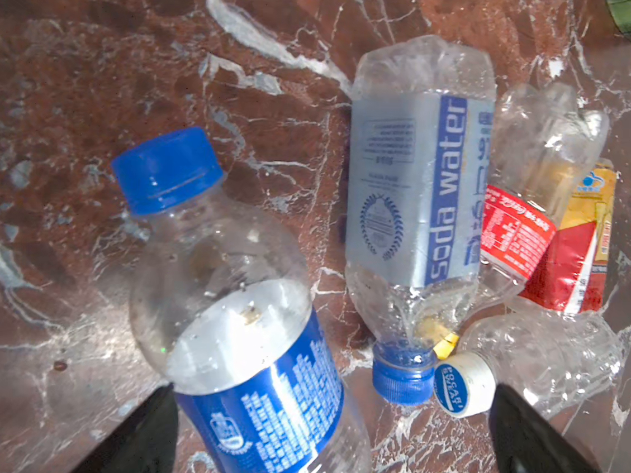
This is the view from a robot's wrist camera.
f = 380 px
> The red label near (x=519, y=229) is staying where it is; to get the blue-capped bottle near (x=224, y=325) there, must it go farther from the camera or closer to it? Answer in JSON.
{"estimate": "farther"}
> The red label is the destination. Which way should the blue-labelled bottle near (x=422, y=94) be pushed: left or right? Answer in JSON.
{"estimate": "right"}
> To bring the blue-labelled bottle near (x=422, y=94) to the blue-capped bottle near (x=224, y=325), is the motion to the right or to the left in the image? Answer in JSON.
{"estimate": "left"}
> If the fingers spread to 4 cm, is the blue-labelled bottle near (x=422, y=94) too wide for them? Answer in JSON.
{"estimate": true}
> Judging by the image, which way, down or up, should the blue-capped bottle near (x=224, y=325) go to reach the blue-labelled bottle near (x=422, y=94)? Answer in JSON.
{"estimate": "up"}
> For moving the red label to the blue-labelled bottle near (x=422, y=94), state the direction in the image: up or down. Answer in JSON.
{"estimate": "up"}
